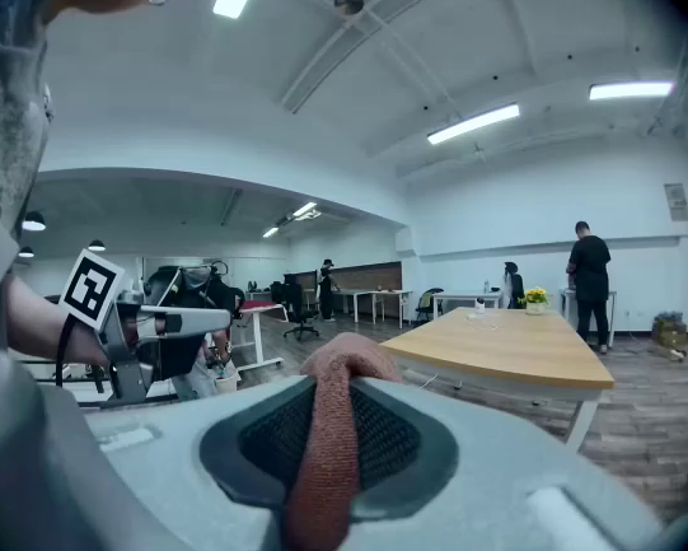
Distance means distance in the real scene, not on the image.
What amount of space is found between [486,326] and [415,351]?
55.3 centimetres

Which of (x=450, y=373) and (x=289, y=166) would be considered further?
(x=289, y=166)

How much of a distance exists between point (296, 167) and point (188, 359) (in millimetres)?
2461

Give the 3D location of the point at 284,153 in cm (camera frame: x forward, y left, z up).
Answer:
(204.5, 70.2, 147.7)

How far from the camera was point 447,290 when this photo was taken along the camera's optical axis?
3.49m

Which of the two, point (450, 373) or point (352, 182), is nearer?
point (450, 373)

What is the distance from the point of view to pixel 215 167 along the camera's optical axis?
1522mm

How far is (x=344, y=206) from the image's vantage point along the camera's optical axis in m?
2.71

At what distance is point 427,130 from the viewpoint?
7.837ft

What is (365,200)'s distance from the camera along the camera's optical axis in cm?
295.3

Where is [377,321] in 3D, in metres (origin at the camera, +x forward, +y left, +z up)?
(4.356, -0.770, -1.058)

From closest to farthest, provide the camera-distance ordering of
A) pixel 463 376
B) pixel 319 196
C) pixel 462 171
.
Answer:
pixel 463 376 < pixel 319 196 < pixel 462 171

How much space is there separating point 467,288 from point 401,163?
261.9 centimetres

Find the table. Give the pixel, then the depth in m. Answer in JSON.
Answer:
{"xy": [504, 346], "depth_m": 0.578}

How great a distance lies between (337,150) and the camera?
2.62m

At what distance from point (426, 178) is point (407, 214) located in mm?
827

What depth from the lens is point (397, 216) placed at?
3531mm

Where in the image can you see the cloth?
(330,451)

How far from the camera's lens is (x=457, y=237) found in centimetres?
323.6
